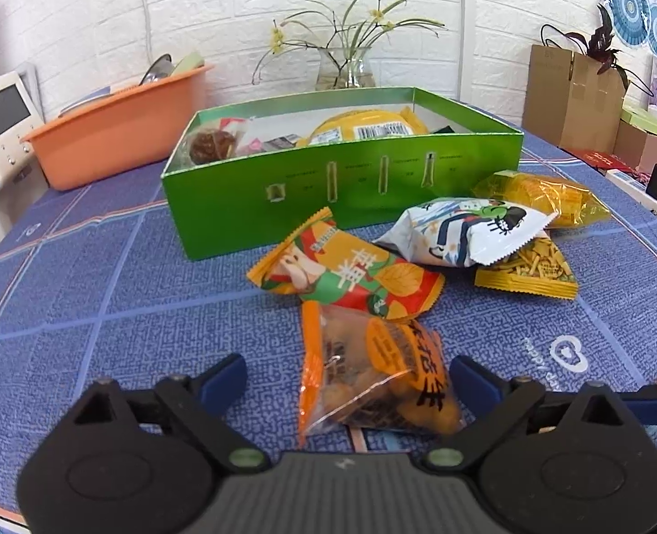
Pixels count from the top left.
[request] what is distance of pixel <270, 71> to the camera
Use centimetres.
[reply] ~59.4 cm
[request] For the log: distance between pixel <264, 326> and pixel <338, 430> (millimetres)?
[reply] ~74 mm
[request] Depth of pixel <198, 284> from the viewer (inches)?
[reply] ~8.5 in
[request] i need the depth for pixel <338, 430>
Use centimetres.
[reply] ~13.5 cm
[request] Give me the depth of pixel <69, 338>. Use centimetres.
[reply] ~18.1 cm
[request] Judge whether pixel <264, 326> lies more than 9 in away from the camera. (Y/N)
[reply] N
